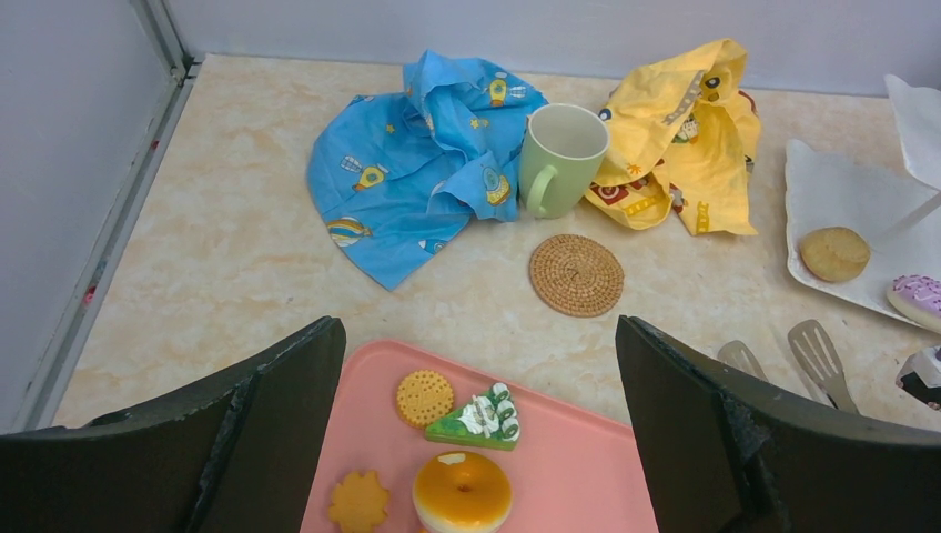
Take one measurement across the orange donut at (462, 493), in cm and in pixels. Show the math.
Physical span ≈ 6.7 cm
Edges: (413, 491), (511, 491)
Span in pixels = 511 - 413 = 98 px
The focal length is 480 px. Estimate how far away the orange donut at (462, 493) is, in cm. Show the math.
Distance from the camera = focal length × physical span / span in pixels = 480 × 6.7 / 98 = 32.8 cm
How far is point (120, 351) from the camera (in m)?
0.398
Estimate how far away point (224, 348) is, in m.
0.410
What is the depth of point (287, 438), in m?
0.107
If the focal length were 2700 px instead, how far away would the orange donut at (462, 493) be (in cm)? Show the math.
Distance from the camera = focal length × physical span / span in pixels = 2700 × 6.7 / 98 = 184.6 cm
